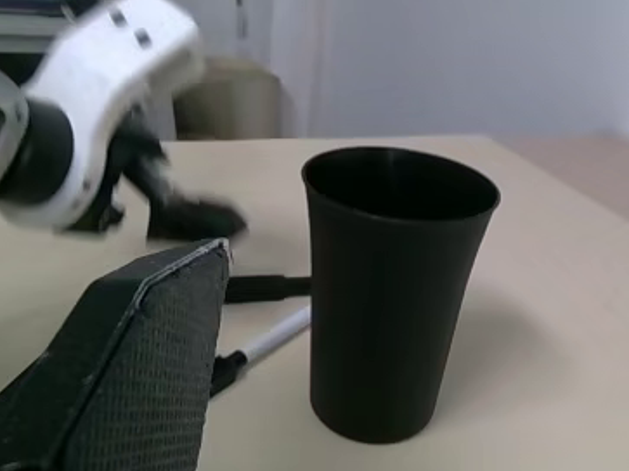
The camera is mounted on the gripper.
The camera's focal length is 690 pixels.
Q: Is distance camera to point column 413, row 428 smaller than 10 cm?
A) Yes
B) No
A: B
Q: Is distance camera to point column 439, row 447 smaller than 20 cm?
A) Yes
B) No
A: B
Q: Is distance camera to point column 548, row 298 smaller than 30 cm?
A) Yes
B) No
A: B
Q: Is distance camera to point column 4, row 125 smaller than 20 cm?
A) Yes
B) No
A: B
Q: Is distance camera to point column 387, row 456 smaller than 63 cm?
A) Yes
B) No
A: A
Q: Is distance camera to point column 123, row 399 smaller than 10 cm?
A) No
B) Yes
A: B
